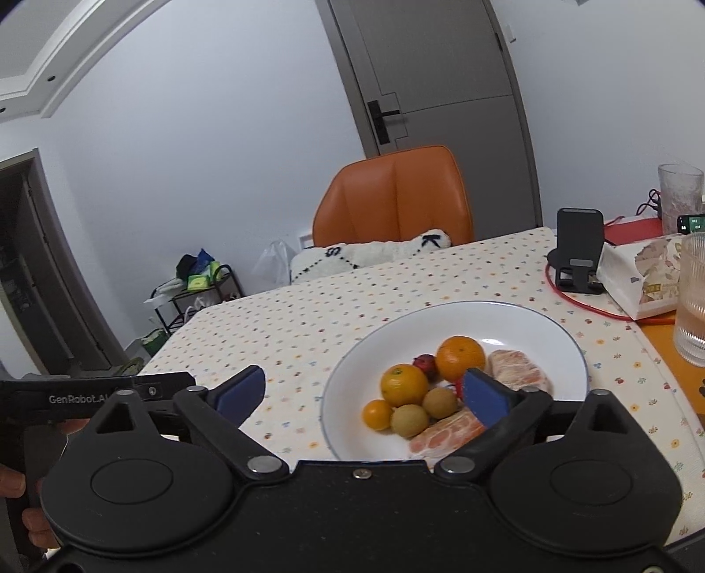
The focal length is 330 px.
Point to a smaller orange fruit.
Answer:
(378, 414)

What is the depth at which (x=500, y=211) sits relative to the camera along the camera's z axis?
5.501 ft

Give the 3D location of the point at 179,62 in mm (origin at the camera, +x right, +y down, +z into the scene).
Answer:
(-1104, -1380, 1397)

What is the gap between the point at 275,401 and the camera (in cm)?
32.7

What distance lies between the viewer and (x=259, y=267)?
1.678m

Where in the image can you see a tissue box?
(639, 276)

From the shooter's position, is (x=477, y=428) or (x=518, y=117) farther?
(x=518, y=117)

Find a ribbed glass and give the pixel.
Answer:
[694, 304]

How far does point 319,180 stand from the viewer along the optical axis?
5.612 feet

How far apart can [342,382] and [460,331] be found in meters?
0.122

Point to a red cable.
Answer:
(585, 306)

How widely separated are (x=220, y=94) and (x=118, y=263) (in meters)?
1.537

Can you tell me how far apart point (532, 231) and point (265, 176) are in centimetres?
156.8

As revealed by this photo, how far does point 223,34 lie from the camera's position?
1322 millimetres

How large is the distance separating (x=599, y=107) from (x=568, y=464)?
121.3cm

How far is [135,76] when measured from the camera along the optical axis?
4.645ft

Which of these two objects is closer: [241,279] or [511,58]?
[511,58]

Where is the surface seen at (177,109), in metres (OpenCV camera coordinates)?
(-1.121, -1.099, 1.541)

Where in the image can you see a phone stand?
(578, 249)

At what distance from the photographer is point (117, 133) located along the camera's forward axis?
160.0 centimetres

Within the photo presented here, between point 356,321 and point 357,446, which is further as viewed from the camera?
point 356,321

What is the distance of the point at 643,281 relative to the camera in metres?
0.223

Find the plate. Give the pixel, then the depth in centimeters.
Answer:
[551, 326], 24.5 centimeters
